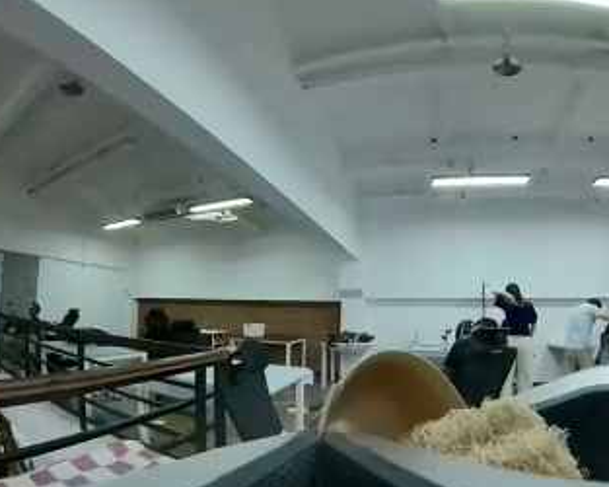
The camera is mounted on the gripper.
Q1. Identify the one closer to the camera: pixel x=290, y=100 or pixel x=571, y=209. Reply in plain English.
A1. Pixel x=290, y=100, it seems.

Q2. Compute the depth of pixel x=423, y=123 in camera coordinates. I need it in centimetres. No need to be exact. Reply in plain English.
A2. The camera is 343 cm from pixel x=423, y=123.

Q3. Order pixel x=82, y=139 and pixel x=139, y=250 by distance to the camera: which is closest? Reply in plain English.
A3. Pixel x=82, y=139, I think.

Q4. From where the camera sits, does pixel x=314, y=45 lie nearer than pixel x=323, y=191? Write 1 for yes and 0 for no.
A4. 1

